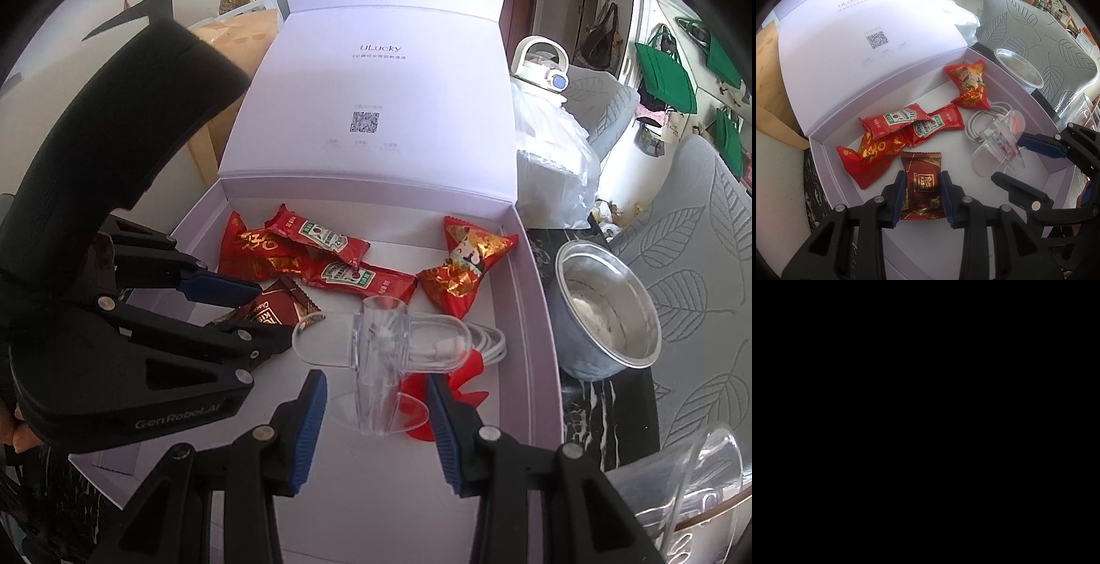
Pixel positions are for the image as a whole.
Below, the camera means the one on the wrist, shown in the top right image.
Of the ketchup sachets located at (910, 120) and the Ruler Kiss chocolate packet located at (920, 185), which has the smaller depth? Ruler Kiss chocolate packet
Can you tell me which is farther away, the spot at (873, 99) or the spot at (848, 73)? spot at (873, 99)
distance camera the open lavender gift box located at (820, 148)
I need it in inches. 4.0
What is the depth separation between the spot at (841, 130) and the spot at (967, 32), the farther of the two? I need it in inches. 1.5
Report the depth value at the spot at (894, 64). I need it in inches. 4.5
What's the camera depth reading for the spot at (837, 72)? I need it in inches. 3.7
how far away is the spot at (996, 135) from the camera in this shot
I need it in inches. 3.9
